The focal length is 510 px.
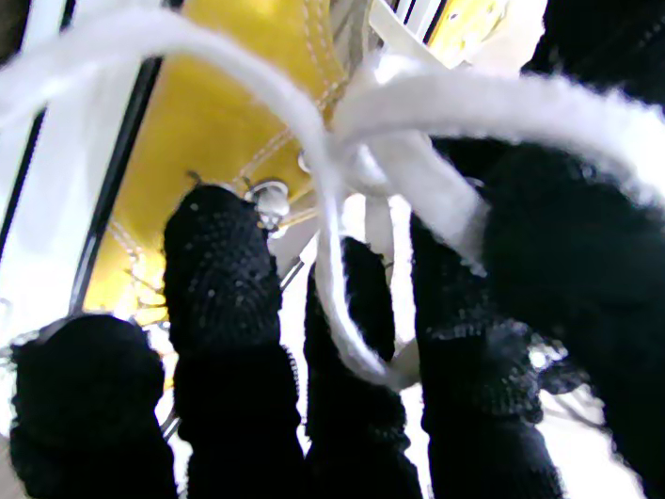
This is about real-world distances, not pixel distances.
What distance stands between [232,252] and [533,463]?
7.6 cm

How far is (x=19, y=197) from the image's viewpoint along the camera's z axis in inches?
4.71

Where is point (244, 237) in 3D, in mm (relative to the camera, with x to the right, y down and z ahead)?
(-17, -2, 99)

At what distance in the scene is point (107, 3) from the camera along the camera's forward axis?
0.345ft

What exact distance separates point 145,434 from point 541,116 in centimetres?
8.8

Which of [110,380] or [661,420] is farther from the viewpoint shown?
[110,380]

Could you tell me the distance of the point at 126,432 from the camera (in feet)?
0.291

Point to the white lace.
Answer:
[330, 194]

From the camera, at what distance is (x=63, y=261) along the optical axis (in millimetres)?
128

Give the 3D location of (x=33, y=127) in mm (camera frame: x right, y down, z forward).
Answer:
(-66, -27, 114)

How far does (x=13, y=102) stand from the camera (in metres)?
0.107

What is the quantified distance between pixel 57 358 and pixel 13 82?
2.30 inches

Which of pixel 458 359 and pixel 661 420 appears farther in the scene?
pixel 458 359

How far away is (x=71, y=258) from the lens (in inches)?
5.06

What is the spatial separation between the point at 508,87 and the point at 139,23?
0.073 m

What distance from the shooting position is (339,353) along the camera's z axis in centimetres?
12.2

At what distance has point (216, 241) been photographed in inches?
3.79
